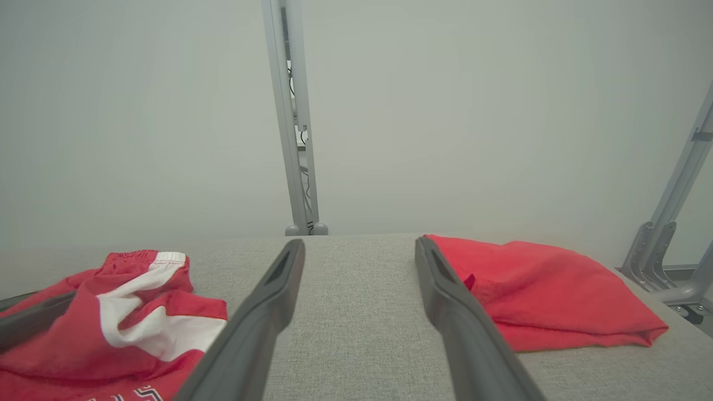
Query: quick check: the surface at column 535, row 363 or the surface at column 143, row 103 closer to cam?
Result: The surface at column 535, row 363.
Query: Along the optical axis, what's the offset from the surface at column 151, row 280 to the surface at column 270, row 62?
Result: 39.0 centimetres.
Query: How far back from the lens is the surface at column 384, row 184?
Result: 71.7 centimetres.
Query: Check which of the surface at column 630, row 199 and the surface at column 140, row 298 is farther from the camera.
Result: The surface at column 630, row 199.
Query: Using depth, how far is the surface at column 140, row 298 from the surface at column 270, row 62?
Result: 57.1 centimetres.
Query: How far apart are the surface at column 535, row 363 and the surface at column 151, row 280 in real space, point to point?
Result: 31.1 centimetres.
